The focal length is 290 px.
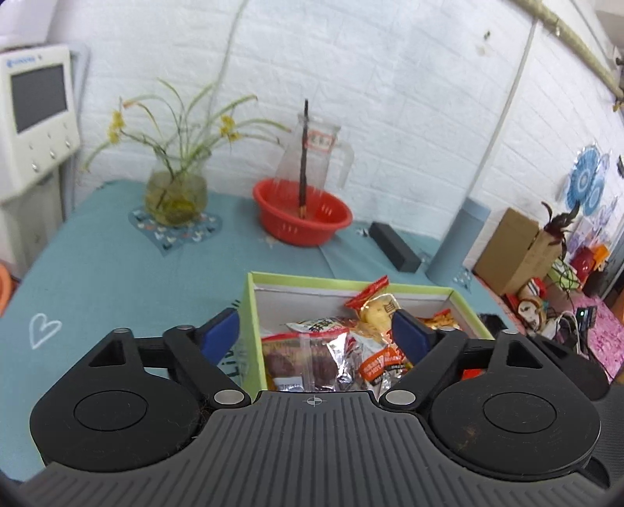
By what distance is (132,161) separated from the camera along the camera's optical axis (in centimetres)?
48.8

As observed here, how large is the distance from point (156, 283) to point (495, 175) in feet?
2.819

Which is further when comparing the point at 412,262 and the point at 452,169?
the point at 452,169

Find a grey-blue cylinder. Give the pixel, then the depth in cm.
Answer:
(456, 242), 52.5 cm

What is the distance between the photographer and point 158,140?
0.480 m

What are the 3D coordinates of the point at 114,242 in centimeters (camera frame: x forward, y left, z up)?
(34.9, 29.5, 0.3)

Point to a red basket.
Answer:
(302,218)

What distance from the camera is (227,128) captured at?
402mm

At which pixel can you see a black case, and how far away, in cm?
(394, 246), 58.1 cm

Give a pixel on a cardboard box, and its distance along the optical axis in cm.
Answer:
(514, 254), 76.2 cm

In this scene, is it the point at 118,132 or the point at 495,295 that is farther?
the point at 495,295

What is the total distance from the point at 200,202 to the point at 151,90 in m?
0.249

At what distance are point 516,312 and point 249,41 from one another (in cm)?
98.7

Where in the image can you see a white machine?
[35,117]

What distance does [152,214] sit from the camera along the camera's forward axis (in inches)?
16.69

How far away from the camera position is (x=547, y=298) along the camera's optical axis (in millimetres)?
737

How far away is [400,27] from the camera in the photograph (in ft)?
1.495

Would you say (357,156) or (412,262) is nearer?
(412,262)

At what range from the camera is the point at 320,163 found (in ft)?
1.669

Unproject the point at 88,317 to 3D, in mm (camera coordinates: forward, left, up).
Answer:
(239, 251, -80)

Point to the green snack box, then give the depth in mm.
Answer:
[250,312], 227 mm

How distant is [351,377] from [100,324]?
0.263 meters

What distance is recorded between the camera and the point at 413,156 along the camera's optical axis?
25.06 inches
